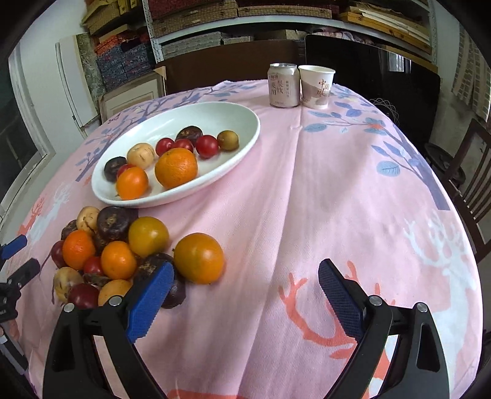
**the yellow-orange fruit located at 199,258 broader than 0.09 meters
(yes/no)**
No

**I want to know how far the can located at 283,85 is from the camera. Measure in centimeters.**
About 29.7 centimeters

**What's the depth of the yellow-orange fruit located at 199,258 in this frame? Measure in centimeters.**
About 12.2 centimeters

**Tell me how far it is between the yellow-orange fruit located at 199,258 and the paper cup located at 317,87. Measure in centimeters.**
About 34.4 centimeters

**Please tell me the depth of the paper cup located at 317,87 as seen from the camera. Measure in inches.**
About 11.0 inches

